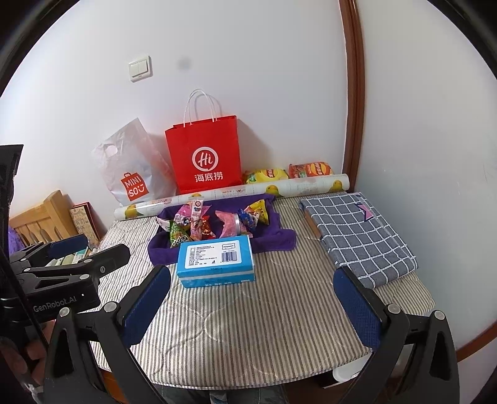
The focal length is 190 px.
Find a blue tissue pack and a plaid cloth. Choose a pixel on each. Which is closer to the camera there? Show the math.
Blue tissue pack: at (218, 261), depth ≈ 36.4 cm
Plaid cloth: at (359, 240), depth ≈ 42.3 cm
Comparison: 36.4 < 42.3
Closer: blue tissue pack
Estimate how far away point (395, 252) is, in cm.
37.2
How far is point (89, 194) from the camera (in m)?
0.69
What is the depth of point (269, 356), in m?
0.25
